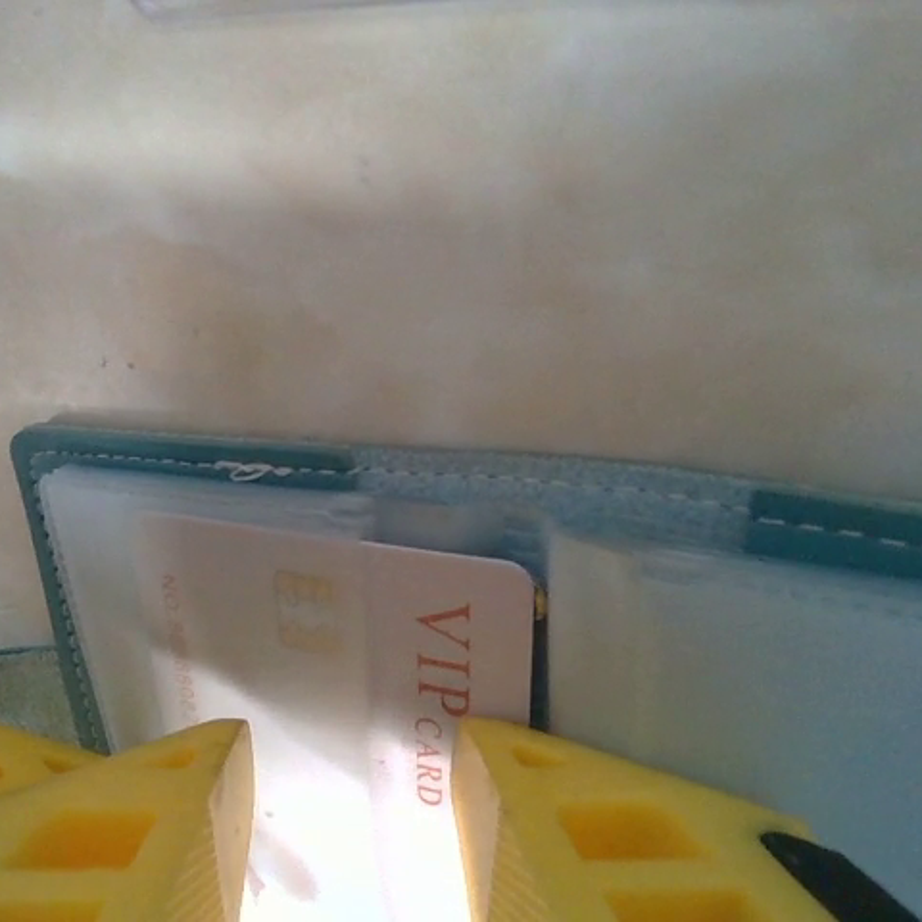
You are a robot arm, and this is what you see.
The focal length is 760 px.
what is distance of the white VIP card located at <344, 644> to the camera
About 4 in.
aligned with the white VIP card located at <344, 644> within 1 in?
Yes.
